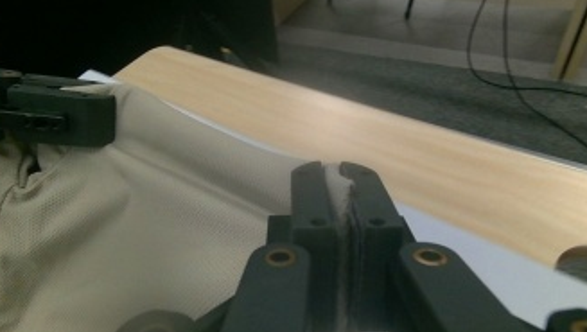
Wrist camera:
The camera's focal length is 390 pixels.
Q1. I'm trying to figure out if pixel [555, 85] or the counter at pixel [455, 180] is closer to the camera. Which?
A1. The counter at pixel [455, 180] is closer to the camera.

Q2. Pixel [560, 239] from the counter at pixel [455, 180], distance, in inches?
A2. Estimated: 3.1 in.

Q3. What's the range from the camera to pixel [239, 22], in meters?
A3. Somewhere near 1.290 m.

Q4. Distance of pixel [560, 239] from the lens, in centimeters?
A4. 25.6 cm or so.

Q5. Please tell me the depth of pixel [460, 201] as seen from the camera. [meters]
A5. 0.289 m from the camera.

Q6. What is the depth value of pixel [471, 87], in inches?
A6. The camera is 52.3 in from pixel [471, 87].

